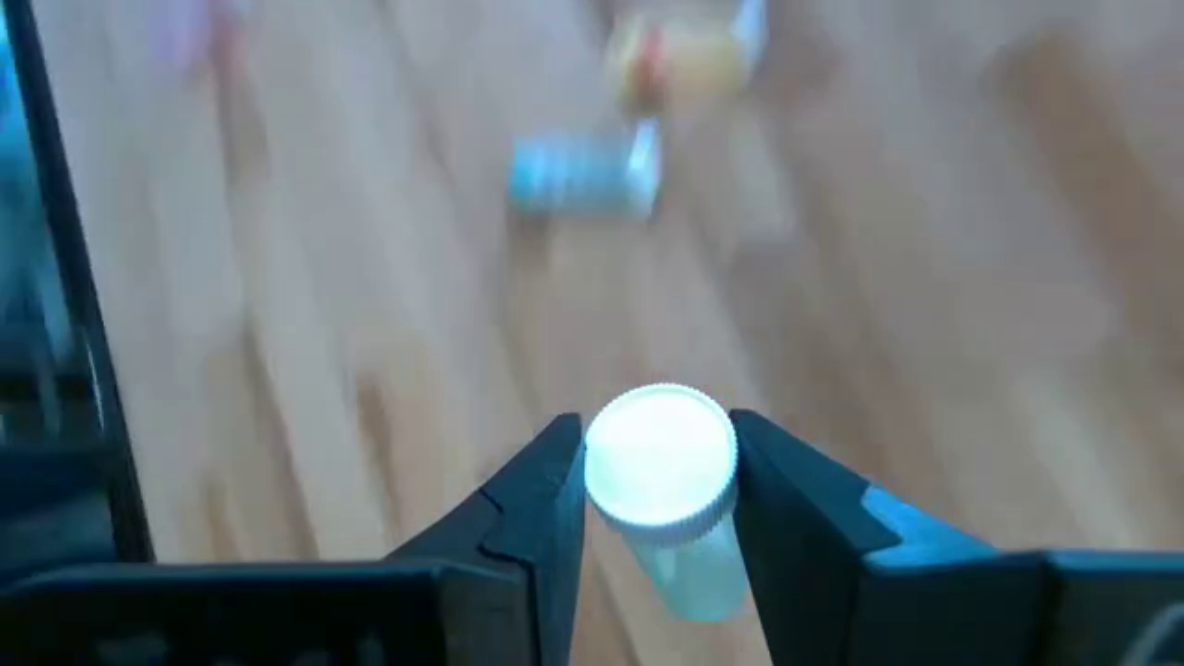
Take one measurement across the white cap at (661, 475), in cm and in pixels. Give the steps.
True size ≈ 2.5 cm
Edge pixels: (661, 385), (661, 544)
Size in the image = 544 - 385 = 159 px
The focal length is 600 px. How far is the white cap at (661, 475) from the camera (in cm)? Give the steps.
Distance = focal length * true size / size in the image = 600 * 2.5 / 159 = 9.4 cm
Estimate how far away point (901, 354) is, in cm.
23.6
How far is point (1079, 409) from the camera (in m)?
0.220
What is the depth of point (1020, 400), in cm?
22.5
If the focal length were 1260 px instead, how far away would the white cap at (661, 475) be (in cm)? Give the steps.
Distance = focal length * true size / size in the image = 1260 * 2.5 / 159 = 19.8 cm
